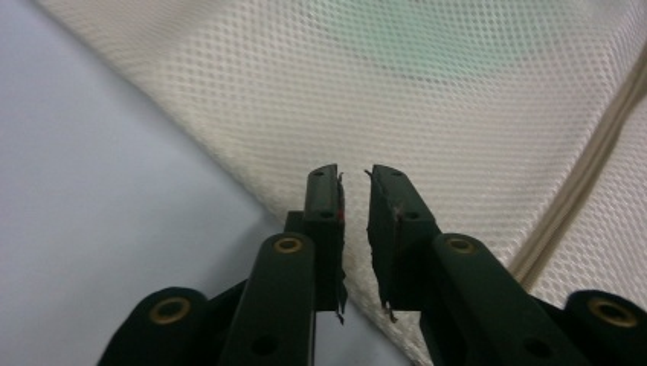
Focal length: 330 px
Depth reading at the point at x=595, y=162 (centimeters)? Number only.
14.9
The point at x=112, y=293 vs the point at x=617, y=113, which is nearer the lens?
point at x=112, y=293
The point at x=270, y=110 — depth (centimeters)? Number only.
14.4
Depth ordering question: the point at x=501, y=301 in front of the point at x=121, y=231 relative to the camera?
yes
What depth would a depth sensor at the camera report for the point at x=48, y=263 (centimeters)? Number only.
11.2
